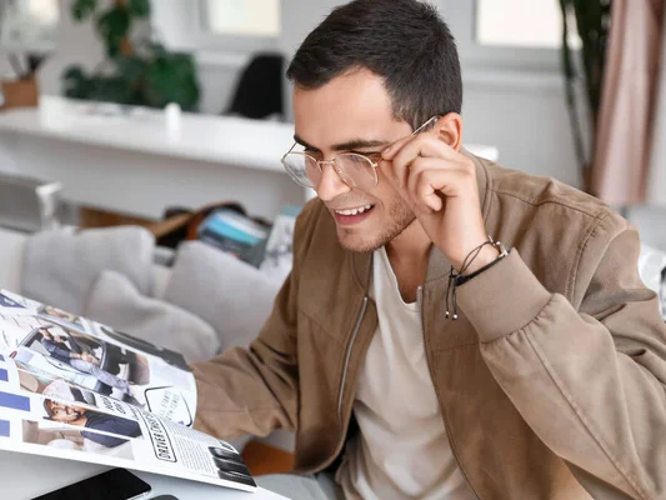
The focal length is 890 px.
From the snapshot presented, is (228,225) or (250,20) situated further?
(250,20)

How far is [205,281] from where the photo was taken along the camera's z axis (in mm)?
2132

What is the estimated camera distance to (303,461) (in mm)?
1498

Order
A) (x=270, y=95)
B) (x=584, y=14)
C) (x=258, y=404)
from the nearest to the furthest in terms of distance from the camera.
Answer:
(x=258, y=404)
(x=584, y=14)
(x=270, y=95)

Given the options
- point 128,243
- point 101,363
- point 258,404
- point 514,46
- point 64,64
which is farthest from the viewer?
point 64,64

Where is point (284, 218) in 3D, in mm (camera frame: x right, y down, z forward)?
(-125, -82, 2284)

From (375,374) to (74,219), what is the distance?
308 cm

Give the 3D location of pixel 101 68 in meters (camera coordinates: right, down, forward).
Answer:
(-1.43, -1.13, 5.51)

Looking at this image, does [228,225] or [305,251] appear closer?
[305,251]

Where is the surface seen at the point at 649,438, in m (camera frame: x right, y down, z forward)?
(0.34, 0.20, 0.98)

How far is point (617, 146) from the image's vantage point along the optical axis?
3256mm

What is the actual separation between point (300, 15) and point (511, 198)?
341cm

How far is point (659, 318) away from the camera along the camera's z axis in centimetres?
107

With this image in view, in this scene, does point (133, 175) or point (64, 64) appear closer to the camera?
point (133, 175)

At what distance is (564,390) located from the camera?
0.95 metres

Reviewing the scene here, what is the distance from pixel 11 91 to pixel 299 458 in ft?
9.77

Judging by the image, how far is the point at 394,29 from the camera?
1173 mm

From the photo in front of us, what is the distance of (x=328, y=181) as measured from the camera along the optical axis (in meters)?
1.13

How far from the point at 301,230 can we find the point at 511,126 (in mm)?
2575

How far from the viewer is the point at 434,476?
4.36 feet

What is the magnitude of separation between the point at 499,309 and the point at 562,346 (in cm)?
8

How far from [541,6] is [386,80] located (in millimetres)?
2993

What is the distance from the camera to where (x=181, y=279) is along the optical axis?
2.19 metres
